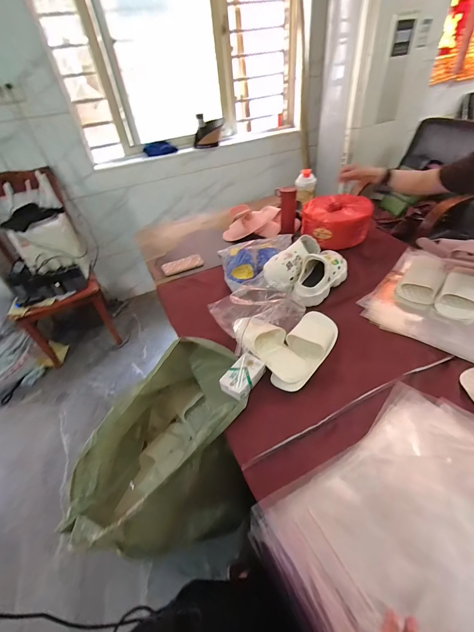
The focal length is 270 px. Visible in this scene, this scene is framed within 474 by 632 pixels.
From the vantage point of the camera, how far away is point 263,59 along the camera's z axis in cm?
164.1

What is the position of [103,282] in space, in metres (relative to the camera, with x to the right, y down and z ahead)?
(-0.847, -0.214, 1.723)

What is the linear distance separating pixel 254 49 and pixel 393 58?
0.777 m

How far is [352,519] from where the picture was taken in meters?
0.456

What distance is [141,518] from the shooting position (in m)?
0.530

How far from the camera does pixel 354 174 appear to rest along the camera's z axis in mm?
1068

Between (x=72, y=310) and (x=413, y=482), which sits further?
(x=72, y=310)

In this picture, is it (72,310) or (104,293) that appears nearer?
(72,310)

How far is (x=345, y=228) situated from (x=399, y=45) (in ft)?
3.517

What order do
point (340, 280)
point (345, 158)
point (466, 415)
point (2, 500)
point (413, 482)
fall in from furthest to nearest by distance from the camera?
point (345, 158) > point (2, 500) > point (340, 280) > point (466, 415) > point (413, 482)

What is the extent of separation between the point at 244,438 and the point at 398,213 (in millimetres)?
1533

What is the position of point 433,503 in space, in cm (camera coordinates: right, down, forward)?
(31.9, 30.5, 44.3)

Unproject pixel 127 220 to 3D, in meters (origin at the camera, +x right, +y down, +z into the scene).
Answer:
(-0.642, -0.557, 1.597)

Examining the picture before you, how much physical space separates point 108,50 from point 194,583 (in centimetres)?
203.6

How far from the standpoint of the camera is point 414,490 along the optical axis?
0.460 m

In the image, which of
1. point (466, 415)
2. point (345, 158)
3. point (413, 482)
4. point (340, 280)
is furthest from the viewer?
point (345, 158)

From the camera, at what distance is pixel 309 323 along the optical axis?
2.447 ft

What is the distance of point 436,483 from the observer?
463 mm

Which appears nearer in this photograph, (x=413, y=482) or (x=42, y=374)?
(x=413, y=482)

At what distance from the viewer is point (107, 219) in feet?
4.912

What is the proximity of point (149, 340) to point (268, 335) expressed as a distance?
1062 mm

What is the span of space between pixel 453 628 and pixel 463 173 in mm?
1226

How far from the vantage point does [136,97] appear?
4.784ft
